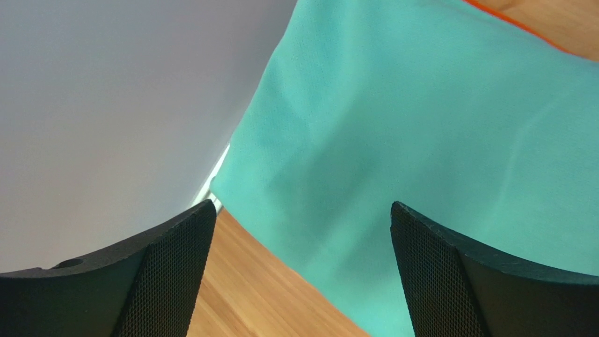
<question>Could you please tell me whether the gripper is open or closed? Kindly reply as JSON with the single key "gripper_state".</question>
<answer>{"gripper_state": "open"}</answer>
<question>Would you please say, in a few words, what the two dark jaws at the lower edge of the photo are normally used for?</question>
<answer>Grasping and holding objects.</answer>
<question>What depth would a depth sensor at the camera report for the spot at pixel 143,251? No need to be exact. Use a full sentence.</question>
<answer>The distance from the camera to the spot at pixel 143,251 is 0.09 m.</answer>
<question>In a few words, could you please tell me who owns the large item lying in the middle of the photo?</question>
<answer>Sorry, the photo can't show that.</answer>
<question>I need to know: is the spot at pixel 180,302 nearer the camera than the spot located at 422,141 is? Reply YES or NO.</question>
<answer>YES</answer>
